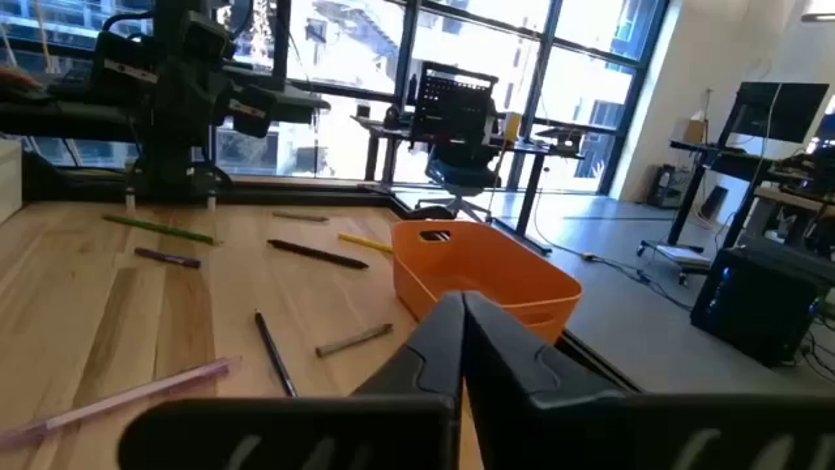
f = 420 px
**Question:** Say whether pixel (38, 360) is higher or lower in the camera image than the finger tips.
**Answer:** lower

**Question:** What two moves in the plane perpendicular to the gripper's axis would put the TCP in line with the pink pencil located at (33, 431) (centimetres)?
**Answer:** left 25.2, down 14.8

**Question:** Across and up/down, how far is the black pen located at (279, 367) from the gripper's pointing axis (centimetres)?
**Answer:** left 13.1, down 16.8

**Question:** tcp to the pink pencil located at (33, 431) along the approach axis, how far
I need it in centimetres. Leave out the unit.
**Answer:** 10.2

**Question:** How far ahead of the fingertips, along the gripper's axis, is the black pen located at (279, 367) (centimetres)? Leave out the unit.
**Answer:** 19.0

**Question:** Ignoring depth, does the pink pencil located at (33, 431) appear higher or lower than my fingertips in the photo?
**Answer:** lower

